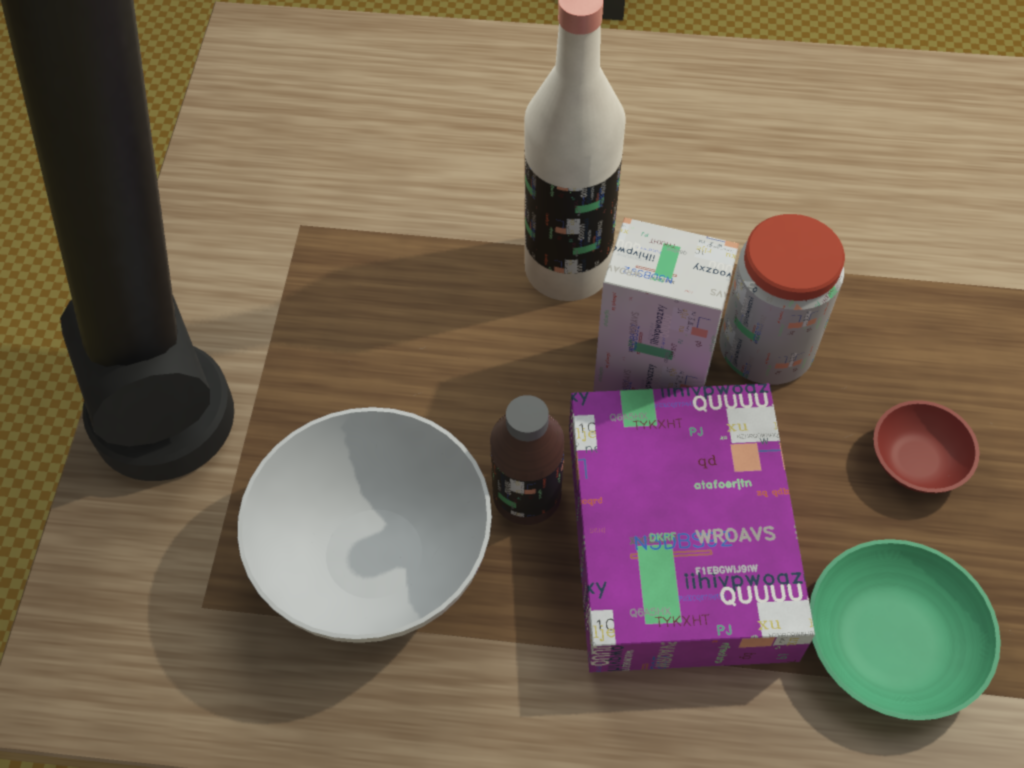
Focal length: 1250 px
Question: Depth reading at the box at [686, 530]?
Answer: In camera coordinates, the box at [686, 530] has a depth of 909 millimeters.

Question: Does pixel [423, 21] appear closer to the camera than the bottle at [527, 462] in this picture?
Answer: no

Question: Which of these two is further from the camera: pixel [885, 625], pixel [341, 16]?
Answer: Depth comparison of pixel [885, 625] and pixel [341, 16]: the farther is pixel [341, 16].

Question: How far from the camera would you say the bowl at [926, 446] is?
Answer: The range from the camera to the bowl at [926, 446] is 1004 millimeters.

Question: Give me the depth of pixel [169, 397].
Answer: From the lens, pixel [169, 397] is about 923 millimeters away.

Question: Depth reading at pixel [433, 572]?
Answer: The range from the camera to pixel [433, 572] is 949 millimeters.

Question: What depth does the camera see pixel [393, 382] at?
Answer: The distance from the camera to pixel [393, 382] is 1044 millimeters.

